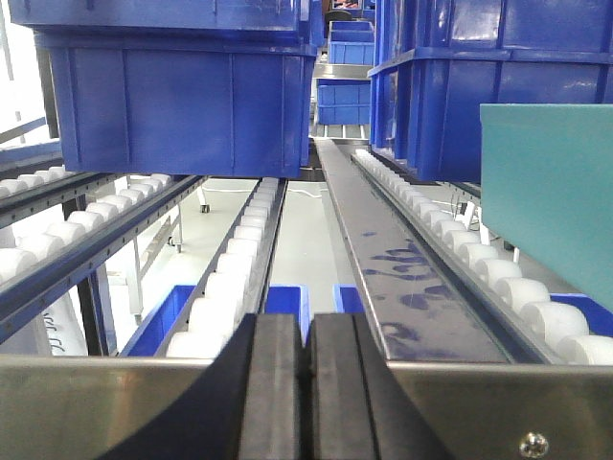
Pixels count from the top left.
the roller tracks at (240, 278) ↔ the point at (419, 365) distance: 0.171 m.
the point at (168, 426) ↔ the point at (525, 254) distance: 0.355 m.
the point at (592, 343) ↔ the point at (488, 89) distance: 0.453 m.
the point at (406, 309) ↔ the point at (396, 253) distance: 0.091 m.
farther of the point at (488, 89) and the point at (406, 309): The point at (488, 89).
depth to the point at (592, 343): 0.221 m.
